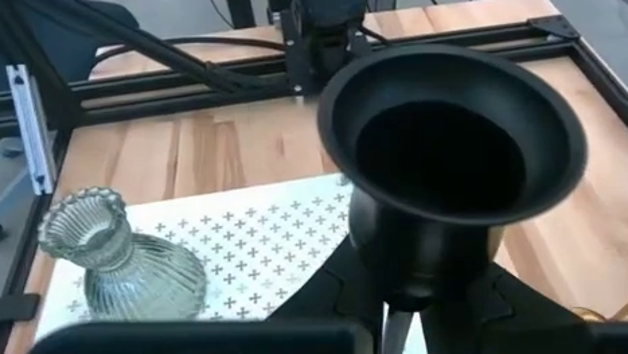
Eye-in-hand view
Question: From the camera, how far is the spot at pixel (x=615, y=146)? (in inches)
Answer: 20.4 in

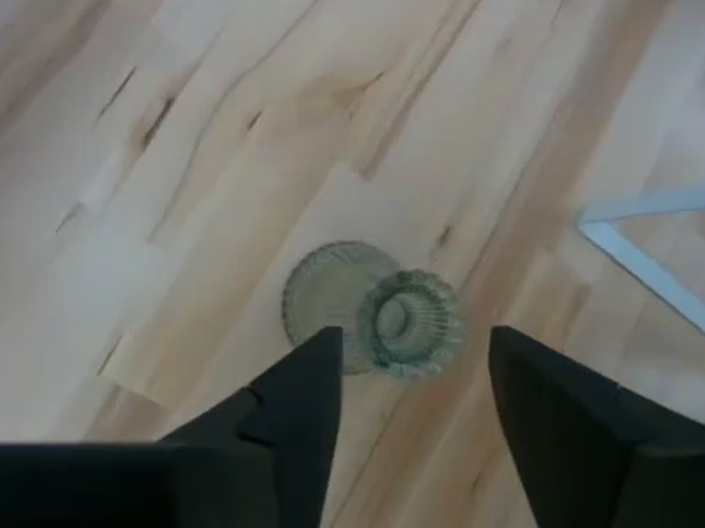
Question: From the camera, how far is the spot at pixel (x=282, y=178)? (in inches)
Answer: 9.8 in

